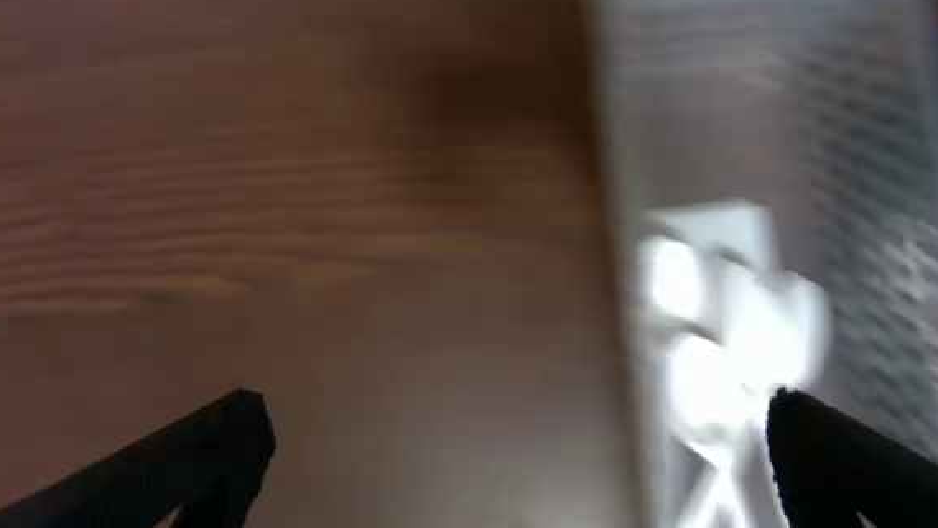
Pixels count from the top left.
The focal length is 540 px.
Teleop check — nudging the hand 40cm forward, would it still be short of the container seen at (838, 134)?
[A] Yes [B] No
[B] No

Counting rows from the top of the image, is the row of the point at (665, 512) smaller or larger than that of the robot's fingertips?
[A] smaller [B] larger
[B] larger

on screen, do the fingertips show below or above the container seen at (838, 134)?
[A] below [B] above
[A] below

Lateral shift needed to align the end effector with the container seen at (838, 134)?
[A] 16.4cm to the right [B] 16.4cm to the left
[A] 16.4cm to the right

